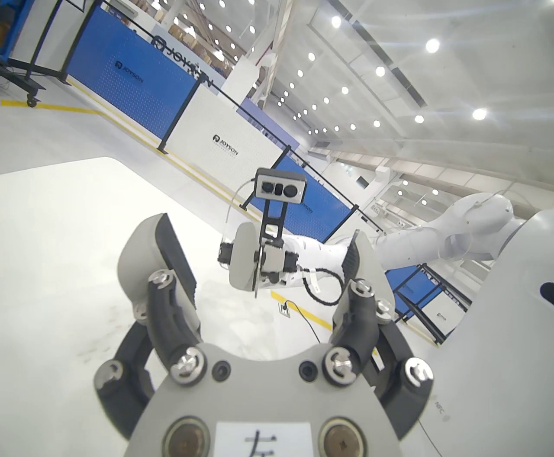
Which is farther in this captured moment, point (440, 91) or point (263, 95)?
point (263, 95)

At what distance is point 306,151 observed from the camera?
6.928 m

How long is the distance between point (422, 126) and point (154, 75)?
5.395m

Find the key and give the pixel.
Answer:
(256,288)

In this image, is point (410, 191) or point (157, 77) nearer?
point (157, 77)

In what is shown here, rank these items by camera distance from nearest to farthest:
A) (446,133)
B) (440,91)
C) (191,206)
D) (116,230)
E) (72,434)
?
(72,434)
(116,230)
(191,206)
(440,91)
(446,133)

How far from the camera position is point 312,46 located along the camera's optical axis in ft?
14.882

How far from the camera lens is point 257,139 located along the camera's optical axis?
2.977 m

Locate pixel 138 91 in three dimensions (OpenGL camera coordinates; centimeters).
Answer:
(-170.0, 177.8, -255.6)

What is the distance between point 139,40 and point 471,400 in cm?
375.1

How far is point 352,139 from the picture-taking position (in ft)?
21.879

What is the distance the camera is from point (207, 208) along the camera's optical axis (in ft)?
8.338

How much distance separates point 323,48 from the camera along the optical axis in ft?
14.429

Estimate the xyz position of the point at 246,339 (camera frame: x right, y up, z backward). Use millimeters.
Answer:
(-46, -222, -413)

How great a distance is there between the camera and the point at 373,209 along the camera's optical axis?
5.956 m

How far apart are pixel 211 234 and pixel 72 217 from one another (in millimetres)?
347

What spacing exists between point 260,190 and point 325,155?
711.8cm

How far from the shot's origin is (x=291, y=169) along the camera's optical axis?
3215mm
